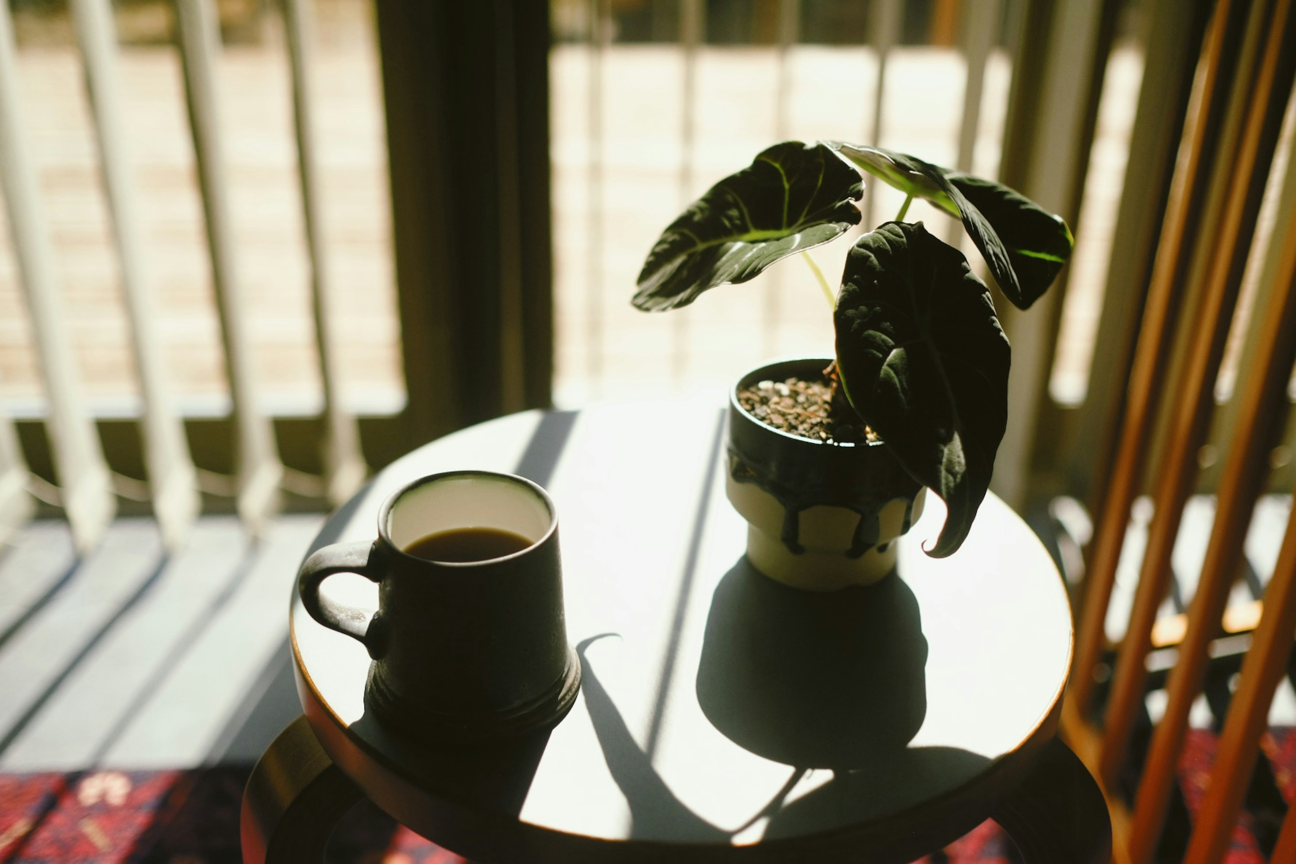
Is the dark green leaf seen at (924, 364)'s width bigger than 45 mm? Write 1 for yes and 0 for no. 1
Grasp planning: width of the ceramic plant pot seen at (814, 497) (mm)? 129
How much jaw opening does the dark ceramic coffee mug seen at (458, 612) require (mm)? 101
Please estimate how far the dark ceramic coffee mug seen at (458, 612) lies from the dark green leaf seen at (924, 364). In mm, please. 243
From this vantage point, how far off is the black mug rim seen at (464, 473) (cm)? 68.8
